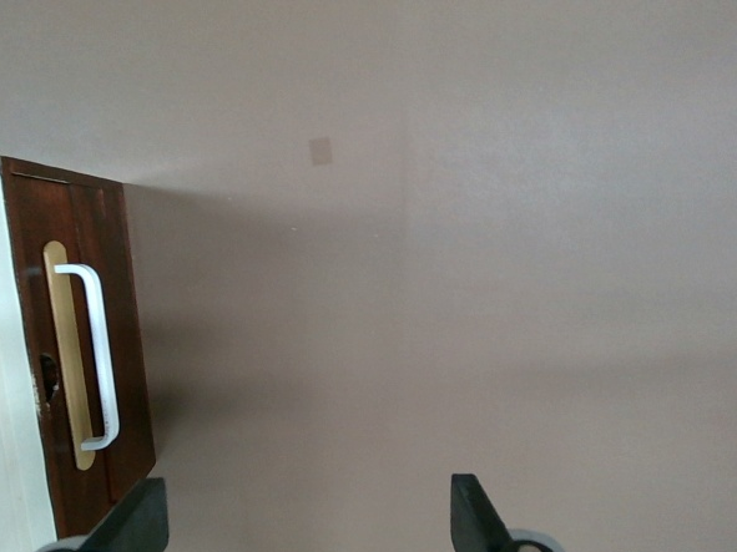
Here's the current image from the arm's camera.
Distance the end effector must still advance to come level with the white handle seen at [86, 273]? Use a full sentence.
Ignoring sideways offset, the white handle seen at [86, 273] is ahead of the fingertips along the gripper's axis by 27.2 centimetres.
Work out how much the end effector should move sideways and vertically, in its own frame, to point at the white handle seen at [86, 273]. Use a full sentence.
To line the gripper up with the white handle seen at [86, 273] in its own frame, it should move 21.1 centimetres left and 3.7 centimetres up.
